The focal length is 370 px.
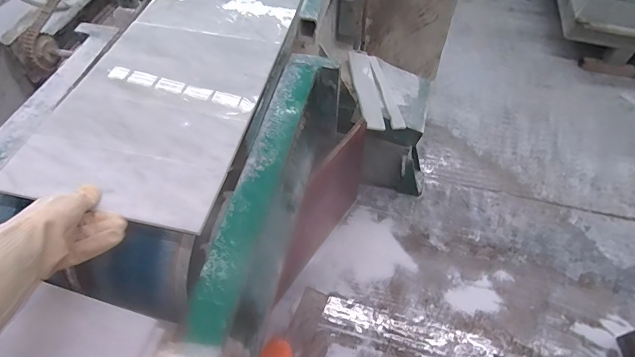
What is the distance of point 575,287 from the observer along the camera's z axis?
119.3 centimetres

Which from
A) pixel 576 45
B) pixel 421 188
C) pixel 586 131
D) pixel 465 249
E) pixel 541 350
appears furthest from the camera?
pixel 576 45

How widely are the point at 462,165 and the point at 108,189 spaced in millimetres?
1310

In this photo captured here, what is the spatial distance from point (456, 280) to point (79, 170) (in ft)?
3.614

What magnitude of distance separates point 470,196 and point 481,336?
0.508 meters

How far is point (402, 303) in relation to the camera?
45.94 inches

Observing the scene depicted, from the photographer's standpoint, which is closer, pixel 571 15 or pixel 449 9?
pixel 449 9

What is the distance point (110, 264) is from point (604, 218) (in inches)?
61.25

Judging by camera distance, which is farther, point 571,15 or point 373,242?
point 571,15

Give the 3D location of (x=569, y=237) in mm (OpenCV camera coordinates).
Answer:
(880, 205, 1295)

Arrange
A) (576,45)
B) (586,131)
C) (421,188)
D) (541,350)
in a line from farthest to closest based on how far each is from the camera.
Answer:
(576,45)
(586,131)
(421,188)
(541,350)

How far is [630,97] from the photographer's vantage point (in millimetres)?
1719

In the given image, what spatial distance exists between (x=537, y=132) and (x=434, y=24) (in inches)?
24.86

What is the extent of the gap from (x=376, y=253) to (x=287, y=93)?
2.504 ft

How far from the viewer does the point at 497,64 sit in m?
1.825

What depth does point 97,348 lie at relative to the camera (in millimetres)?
443

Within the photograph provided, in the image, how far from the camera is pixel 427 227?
4.328 feet

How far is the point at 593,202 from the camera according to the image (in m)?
1.374

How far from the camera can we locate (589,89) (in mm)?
1770

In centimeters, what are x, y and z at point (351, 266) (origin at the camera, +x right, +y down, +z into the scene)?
(11.2, 29.4, 123.8)

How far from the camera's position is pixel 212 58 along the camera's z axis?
0.673 meters

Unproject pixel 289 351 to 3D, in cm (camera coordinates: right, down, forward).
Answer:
(-6.7, 42.1, 90.4)

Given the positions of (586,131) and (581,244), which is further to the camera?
(586,131)
